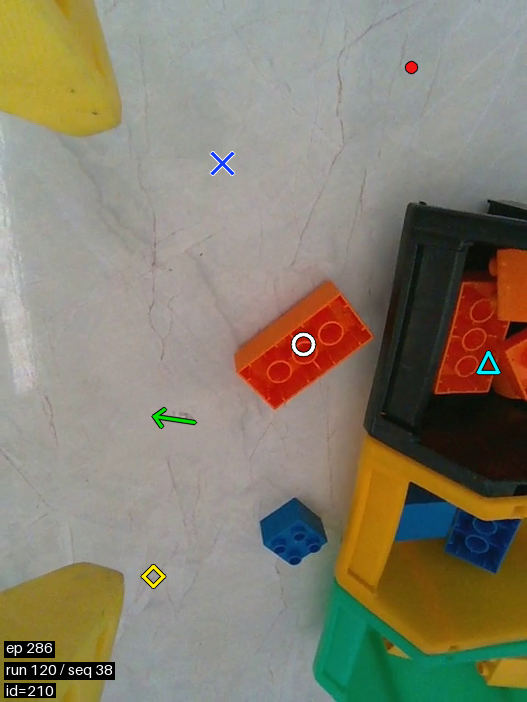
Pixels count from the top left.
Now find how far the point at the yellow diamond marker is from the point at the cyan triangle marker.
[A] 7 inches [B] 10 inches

[B] 10 inches

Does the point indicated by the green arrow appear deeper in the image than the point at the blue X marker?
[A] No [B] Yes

[B] Yes

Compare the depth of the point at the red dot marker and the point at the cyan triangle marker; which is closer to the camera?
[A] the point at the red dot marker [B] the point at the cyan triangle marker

[A] the point at the red dot marker

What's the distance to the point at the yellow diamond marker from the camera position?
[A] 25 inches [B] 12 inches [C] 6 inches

[B] 12 inches

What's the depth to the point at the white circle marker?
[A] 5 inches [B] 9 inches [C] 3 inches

[B] 9 inches

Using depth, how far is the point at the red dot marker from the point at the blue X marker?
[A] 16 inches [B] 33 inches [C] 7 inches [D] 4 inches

[D] 4 inches

